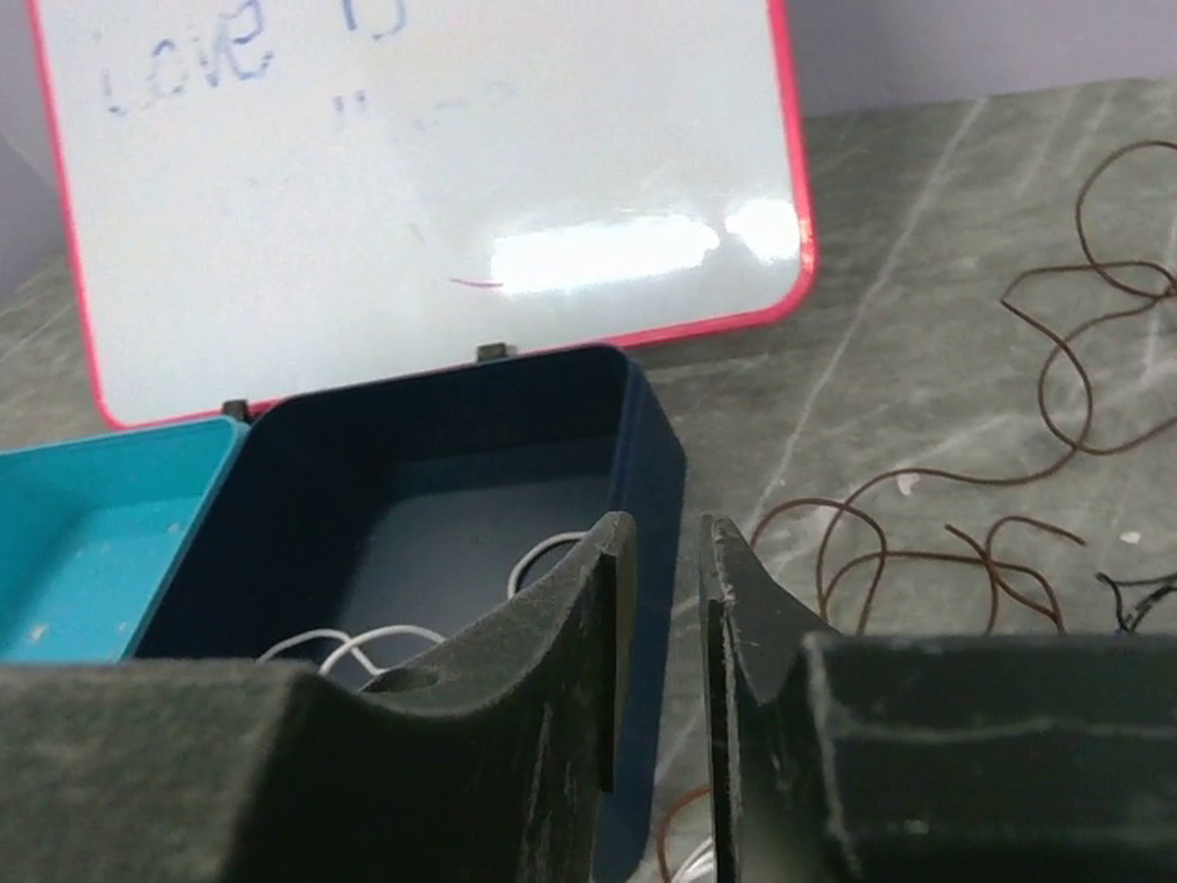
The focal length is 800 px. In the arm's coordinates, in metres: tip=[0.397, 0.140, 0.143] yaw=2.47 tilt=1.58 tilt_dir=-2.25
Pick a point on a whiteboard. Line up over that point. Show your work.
Whiteboard: at (387, 183)
Spot straight below the gripper: (802, 771)
Offset right in the picture ≈ -0.157 m
Offset up in the picture ≈ 0.251 m
Picture right, in the arm's axes = (cos(yaw), sin(yaw)) = (cos(2.47), sin(2.47)) = (-0.783, 0.622)
Picture up, in the arm's axes = (-sin(yaw), cos(yaw)) = (-0.622, -0.783)
Move = offset right × picture right + offset up × picture up = -0.157 × (-0.783, 0.622) + 0.251 × (-0.622, -0.783) = (-0.033, -0.294) m
Target = tip + move = (0.397, 0.140) + (-0.033, -0.294) = (0.364, -0.154) m
Distance to move = √((-0.033)² + (-0.294)²) = 0.296 m
Already lined up (within 0.02 m)? 0.296 ≥ 0.02, so no
